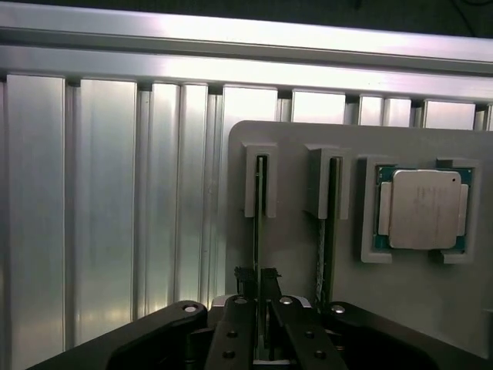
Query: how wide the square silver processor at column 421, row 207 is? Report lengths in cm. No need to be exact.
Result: 4 centimetres
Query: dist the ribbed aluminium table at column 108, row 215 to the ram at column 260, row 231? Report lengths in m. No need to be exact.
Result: 0.09 metres
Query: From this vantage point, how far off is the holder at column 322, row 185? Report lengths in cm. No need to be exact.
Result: 15 centimetres
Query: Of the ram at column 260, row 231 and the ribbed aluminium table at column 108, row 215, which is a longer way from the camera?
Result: the ribbed aluminium table
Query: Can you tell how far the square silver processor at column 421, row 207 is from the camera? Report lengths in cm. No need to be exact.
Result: 16 centimetres
